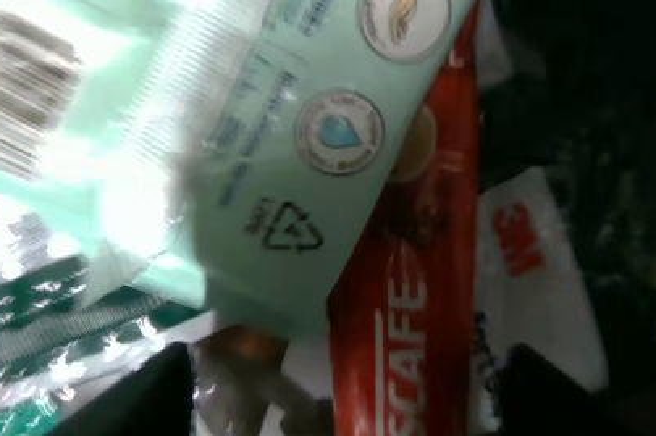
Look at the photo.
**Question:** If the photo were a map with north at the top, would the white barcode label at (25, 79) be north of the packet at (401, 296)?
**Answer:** Yes

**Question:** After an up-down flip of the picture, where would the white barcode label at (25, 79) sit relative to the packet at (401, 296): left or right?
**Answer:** Left

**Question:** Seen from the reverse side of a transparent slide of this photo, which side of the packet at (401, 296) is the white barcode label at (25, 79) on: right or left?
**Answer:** Right

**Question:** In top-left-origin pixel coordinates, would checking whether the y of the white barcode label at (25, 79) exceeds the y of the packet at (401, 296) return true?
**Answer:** No

